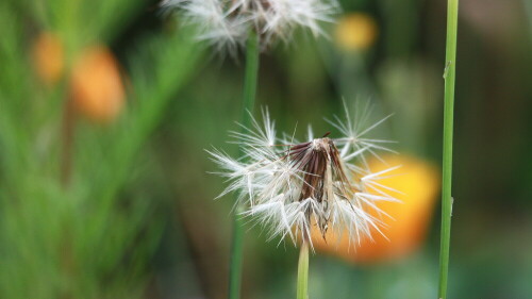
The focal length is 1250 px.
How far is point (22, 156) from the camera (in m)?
0.255
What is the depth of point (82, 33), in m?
0.252
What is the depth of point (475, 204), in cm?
39.4
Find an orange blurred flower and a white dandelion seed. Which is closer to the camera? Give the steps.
Orange blurred flower: at (402, 214), depth ≈ 29.2 cm
White dandelion seed: at (306, 181), depth ≈ 20.3 cm
Comparison: 20.3 < 29.2
Answer: white dandelion seed
